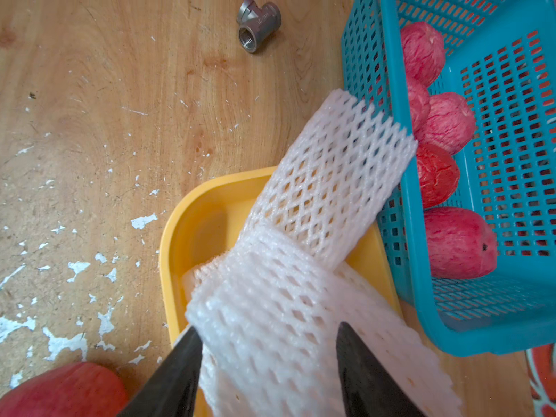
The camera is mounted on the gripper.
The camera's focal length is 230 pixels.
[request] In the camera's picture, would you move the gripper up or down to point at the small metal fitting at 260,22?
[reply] up
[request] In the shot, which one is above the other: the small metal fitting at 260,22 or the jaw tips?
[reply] The small metal fitting at 260,22
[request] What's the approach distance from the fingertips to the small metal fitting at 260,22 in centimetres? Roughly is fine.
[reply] 23
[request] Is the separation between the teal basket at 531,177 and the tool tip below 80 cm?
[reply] Yes
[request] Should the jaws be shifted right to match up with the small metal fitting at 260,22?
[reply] No
